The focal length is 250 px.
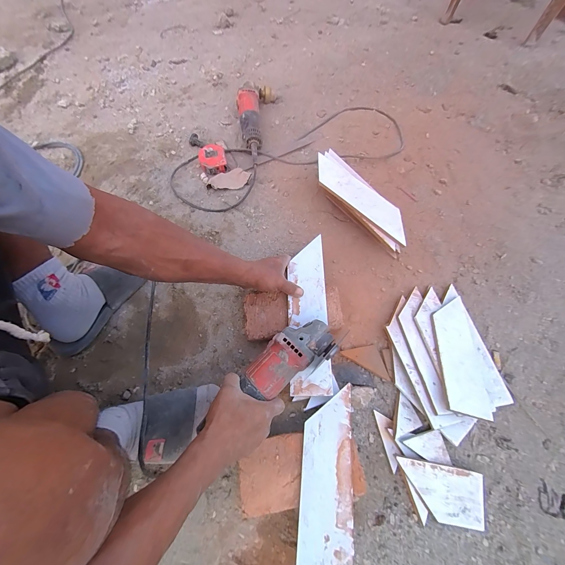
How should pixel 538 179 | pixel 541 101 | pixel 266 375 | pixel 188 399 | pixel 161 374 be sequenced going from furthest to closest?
1. pixel 541 101
2. pixel 538 179
3. pixel 161 374
4. pixel 188 399
5. pixel 266 375

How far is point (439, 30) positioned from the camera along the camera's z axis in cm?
98.9

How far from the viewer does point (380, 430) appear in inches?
17.05

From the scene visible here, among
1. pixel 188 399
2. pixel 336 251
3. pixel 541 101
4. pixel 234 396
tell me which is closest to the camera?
pixel 234 396

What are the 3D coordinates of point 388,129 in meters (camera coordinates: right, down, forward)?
(0.334, -0.484, 0.804)

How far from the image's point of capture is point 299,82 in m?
0.898

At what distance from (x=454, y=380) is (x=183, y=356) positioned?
1.608 feet

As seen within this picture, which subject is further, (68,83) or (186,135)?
(68,83)

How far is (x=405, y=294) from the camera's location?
0.558 meters

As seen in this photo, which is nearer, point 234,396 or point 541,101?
point 234,396

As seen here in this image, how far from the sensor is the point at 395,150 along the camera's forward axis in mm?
747

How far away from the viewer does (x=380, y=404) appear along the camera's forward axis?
17.99 inches

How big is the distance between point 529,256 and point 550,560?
0.536 meters

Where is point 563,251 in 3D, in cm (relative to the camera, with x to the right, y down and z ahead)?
(64.6, -7.2, 58.6)

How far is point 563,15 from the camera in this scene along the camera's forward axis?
97.2cm

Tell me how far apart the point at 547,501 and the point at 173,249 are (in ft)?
2.204

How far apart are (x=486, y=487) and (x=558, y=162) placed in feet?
2.816

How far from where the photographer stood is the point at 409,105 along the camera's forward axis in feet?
2.812

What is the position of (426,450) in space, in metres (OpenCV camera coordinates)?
(0.231, 0.268, 0.408)

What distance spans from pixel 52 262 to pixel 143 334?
19.7 centimetres

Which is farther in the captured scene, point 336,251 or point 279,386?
point 336,251

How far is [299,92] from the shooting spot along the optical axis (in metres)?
0.876

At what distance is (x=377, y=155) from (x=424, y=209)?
0.217 m
